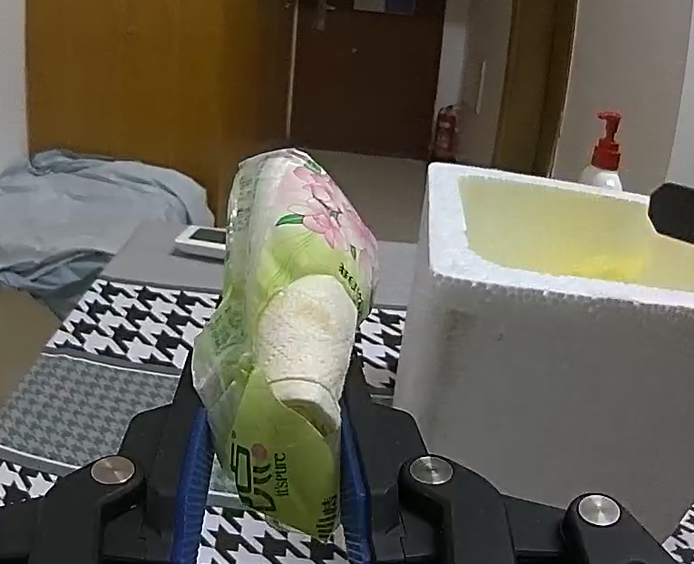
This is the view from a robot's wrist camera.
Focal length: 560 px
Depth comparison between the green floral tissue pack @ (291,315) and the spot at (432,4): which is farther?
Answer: spot at (432,4)
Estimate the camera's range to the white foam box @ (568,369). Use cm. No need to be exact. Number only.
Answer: 21
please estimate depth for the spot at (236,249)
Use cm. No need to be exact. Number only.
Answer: 12
